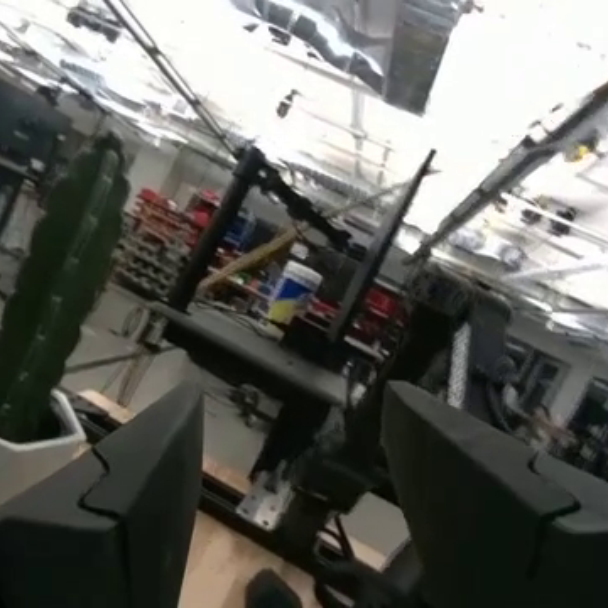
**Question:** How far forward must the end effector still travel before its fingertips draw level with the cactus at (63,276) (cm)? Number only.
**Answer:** 28.6

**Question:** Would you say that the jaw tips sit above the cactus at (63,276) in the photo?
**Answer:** no

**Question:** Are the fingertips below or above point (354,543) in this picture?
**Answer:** above

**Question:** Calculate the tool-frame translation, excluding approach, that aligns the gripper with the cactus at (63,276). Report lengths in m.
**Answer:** 0.144 to the left, then 0.057 down

